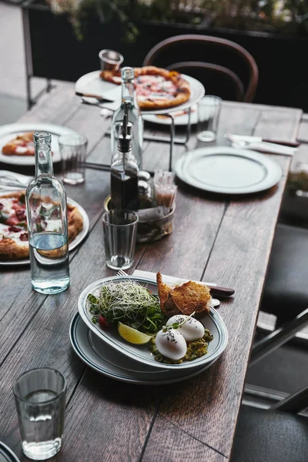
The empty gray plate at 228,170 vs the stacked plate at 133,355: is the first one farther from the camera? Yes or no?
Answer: Yes.
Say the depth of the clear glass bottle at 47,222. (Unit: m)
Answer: It's roughly 1.655 metres from the lens.
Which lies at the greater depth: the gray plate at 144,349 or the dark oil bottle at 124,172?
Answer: I'd go with the dark oil bottle.
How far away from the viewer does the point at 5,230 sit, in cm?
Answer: Estimated at 182.8 centimetres.
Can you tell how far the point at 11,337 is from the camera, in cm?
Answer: That's 156.7 centimetres.
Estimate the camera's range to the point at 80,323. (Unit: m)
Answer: Estimated at 1.573 metres.
